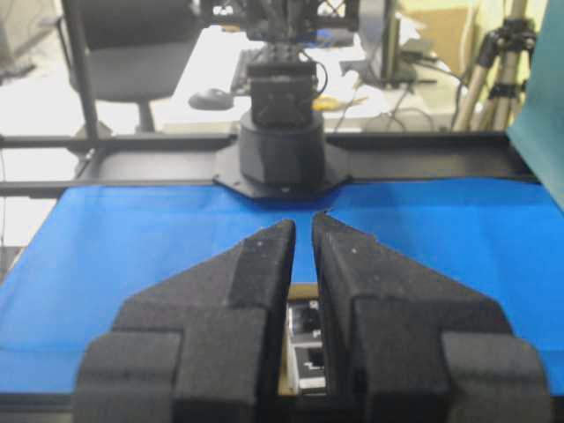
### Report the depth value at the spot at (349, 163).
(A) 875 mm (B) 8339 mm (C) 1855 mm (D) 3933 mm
A

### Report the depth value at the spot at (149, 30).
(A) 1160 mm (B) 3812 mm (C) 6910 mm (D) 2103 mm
D

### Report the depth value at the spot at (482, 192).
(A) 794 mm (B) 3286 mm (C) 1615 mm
A

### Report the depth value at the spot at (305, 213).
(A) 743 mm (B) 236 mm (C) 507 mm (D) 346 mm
A

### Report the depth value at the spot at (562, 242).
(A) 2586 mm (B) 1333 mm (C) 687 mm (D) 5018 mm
C

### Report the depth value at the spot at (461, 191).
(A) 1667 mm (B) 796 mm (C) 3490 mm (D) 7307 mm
B

